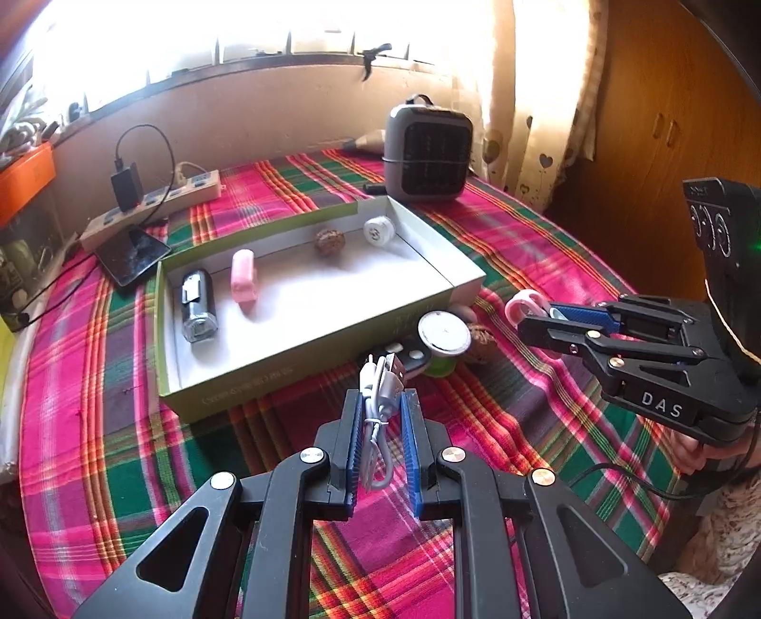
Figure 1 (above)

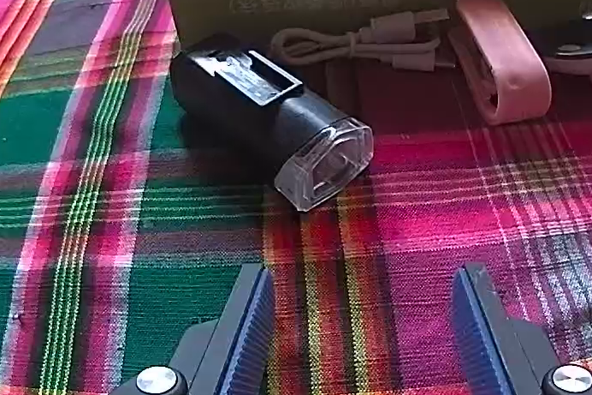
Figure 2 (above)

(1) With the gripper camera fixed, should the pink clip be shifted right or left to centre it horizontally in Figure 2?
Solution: Left.
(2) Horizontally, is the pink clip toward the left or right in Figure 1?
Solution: Left.
